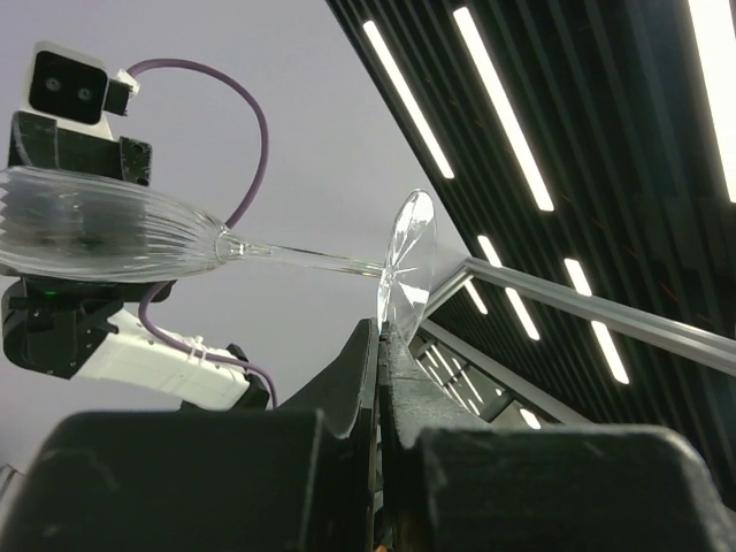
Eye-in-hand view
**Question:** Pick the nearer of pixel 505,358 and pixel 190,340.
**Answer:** pixel 190,340

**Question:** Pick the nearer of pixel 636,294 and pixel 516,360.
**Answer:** pixel 636,294

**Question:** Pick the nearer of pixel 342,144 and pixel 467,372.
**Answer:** pixel 342,144

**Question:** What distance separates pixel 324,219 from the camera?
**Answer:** around 0.87 m

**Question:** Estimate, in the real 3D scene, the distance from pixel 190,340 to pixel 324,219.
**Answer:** around 0.43 m

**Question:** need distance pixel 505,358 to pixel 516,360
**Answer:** around 0.23 m

